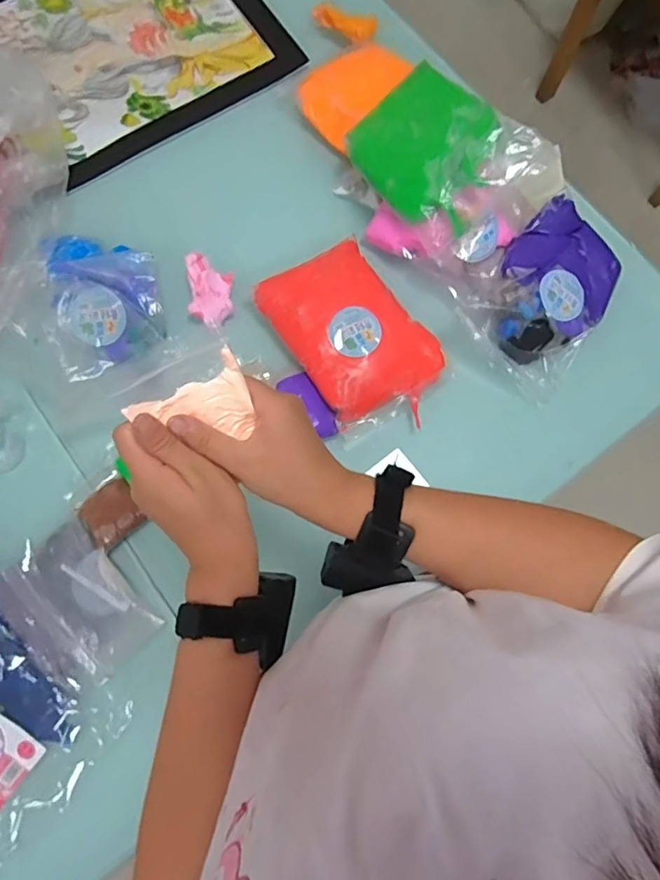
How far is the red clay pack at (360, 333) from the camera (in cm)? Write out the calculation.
Endpoints: (301, 264), (419, 428)
True span ≈ 28.2 cm
Span in the image = √((419 - 301)² + (428 - 264)²) = 202 px
Focal length ≈ 510 px
Depth = focal length × true span / span in the image = 510 × 28.2 / 202 = 71.2 cm
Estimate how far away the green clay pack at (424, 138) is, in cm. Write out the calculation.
Endpoints: (357, 125), (464, 231)
True span ≈ 20.5 cm
Span in the image = √((464 - 357)² + (231 - 125)²) = 151 px
Depth = focal length × true span / span in the image = 510 × 20.5 / 151 = 69.2 cm
